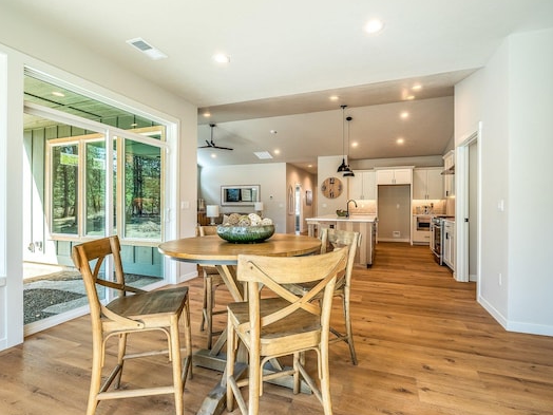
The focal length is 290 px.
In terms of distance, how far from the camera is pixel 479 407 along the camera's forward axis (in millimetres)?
1532

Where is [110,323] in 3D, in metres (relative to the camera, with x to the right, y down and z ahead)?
(-0.82, 0.57, 1.44)

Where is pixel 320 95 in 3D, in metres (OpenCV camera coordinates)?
(0.61, -1.53, 3.94)

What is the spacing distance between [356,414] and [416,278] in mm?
3345

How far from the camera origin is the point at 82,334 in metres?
2.56

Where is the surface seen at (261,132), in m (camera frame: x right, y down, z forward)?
(-0.40, -2.04, 7.90)

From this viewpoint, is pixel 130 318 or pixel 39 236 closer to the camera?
pixel 130 318

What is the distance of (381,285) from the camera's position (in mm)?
3987

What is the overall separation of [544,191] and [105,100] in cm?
440

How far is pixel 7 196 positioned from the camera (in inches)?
91.3

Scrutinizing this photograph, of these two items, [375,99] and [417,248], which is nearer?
[375,99]

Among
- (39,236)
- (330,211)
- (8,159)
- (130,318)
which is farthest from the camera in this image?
(330,211)

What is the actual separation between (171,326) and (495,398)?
1867 mm

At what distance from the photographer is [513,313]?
8.32ft

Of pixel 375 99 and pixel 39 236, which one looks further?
pixel 375 99

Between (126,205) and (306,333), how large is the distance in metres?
3.11

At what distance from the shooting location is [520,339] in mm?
2352

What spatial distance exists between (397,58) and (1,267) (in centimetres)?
407

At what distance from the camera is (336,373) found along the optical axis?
1.88 meters

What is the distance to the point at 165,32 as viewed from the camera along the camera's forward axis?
266 cm

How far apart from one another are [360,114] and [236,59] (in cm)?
399

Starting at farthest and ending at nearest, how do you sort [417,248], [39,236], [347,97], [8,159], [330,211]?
[330,211]
[417,248]
[347,97]
[39,236]
[8,159]

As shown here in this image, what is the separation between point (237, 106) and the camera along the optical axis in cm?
450
